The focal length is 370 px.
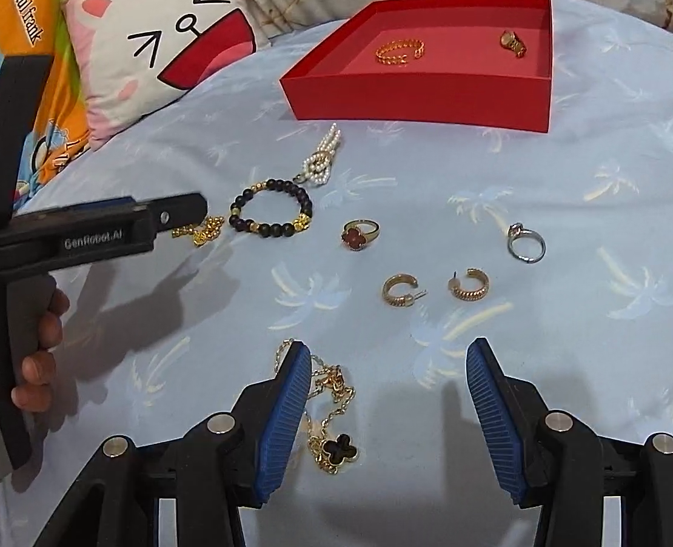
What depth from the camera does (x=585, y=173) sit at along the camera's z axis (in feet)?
0.663

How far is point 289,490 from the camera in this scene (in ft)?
0.427

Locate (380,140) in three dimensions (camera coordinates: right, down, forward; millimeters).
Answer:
(33, -105, 284)

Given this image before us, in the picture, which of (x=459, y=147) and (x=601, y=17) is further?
(x=601, y=17)

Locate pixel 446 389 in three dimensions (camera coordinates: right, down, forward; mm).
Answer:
(43, 47, 142)

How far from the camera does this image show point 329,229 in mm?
226

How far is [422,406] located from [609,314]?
96mm

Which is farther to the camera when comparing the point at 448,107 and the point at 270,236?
the point at 448,107

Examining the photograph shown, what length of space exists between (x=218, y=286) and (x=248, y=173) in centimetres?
12.4

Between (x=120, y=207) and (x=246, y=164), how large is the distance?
18.1 cm

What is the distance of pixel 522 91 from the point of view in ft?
0.732

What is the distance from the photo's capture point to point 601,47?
28.1 cm

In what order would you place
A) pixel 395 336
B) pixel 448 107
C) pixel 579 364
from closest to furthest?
pixel 579 364 → pixel 395 336 → pixel 448 107

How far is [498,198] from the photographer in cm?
20.7

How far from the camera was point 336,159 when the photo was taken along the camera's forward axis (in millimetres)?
282

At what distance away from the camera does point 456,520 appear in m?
0.106

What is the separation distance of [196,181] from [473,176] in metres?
0.238

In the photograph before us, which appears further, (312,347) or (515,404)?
(312,347)

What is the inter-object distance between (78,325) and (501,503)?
287 millimetres

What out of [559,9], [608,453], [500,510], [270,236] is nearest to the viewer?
[608,453]

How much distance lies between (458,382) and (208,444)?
106 millimetres

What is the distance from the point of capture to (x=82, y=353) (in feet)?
0.700

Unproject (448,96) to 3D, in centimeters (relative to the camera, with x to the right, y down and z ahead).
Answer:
(8.4, -13.7, 25.7)
